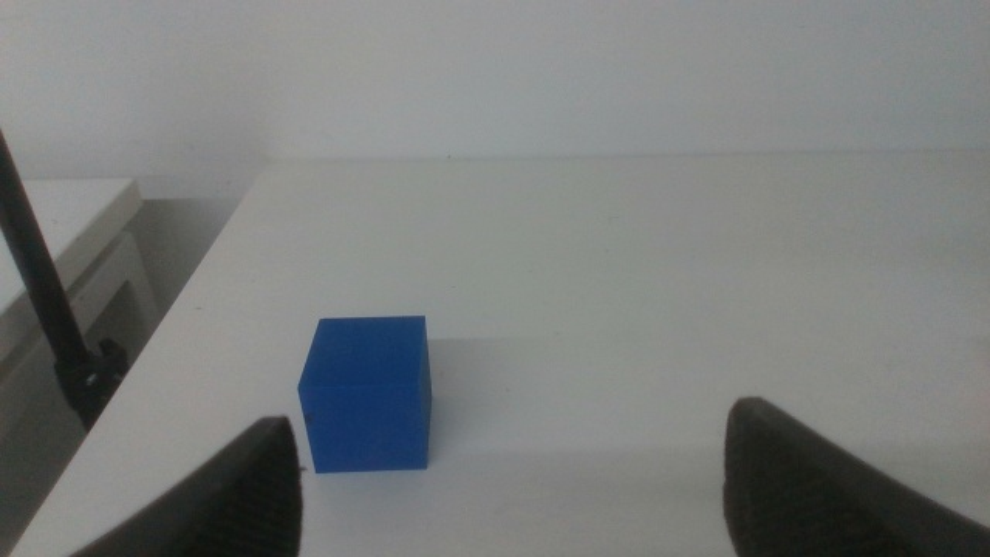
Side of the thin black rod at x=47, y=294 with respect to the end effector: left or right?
The answer is left.

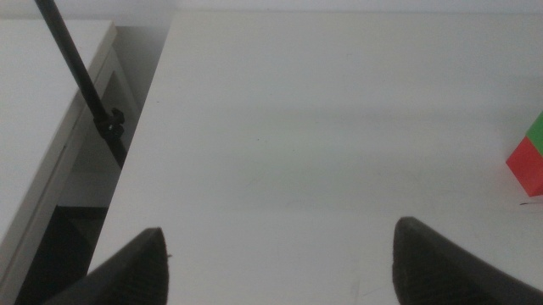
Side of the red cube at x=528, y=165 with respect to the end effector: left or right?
The answer is right.

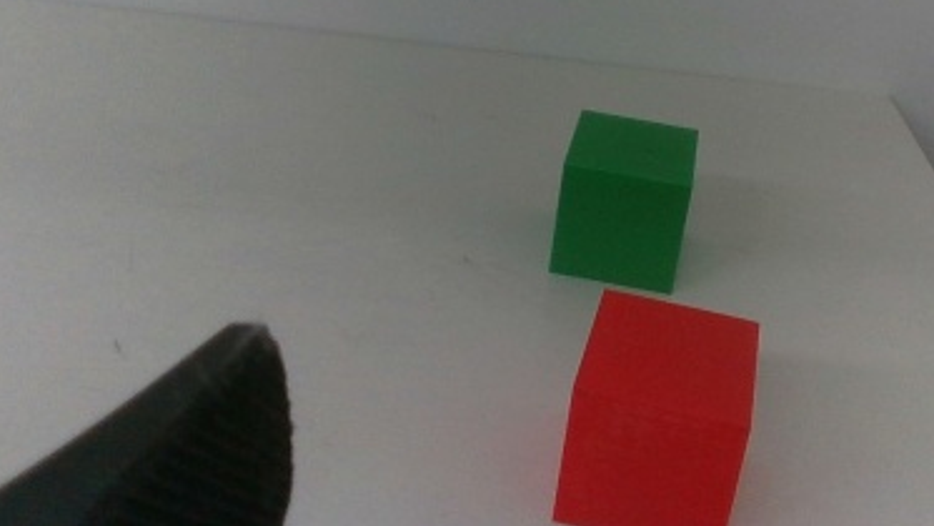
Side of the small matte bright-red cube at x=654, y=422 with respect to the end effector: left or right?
The answer is right.

